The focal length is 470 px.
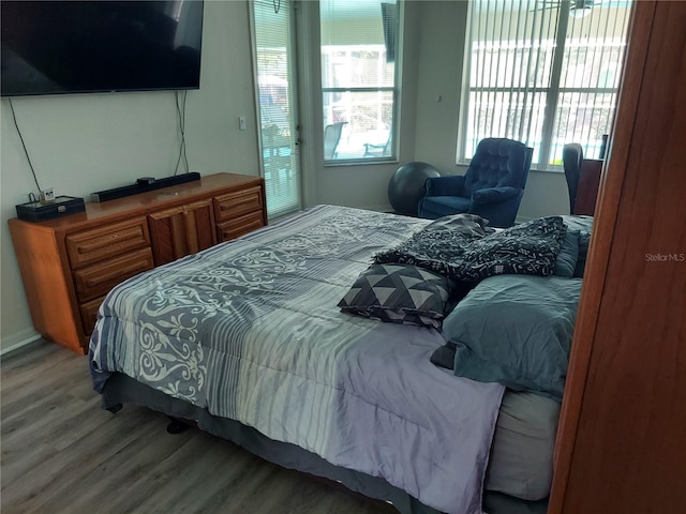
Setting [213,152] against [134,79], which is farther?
[213,152]

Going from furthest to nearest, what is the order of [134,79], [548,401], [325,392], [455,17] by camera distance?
[455,17]
[134,79]
[325,392]
[548,401]

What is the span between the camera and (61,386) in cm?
241

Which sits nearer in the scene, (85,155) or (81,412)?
(81,412)

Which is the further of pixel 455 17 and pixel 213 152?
pixel 455 17

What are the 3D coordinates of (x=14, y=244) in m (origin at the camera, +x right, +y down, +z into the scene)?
(-1.88, -0.07, 2.69)

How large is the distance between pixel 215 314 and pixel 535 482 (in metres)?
1.18

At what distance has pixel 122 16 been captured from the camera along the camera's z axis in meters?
2.93

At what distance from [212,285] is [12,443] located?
43.4 inches

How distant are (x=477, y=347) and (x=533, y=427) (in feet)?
0.81

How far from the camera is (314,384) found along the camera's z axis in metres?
1.53

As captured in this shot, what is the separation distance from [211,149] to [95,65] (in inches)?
46.9

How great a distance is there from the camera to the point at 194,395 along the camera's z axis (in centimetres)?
175

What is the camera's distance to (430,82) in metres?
5.02

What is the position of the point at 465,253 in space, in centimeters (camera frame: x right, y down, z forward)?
(50, -2, 192)

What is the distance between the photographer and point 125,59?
10.00 ft

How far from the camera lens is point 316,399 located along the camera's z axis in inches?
59.8

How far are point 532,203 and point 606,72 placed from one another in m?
1.34

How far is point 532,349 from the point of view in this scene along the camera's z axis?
1266 mm

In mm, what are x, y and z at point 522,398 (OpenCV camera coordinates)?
(492, 389, 1285)

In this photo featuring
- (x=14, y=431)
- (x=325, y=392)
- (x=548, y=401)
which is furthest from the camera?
(x=14, y=431)

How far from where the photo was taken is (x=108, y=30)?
288 cm

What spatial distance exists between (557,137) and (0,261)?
466 centimetres
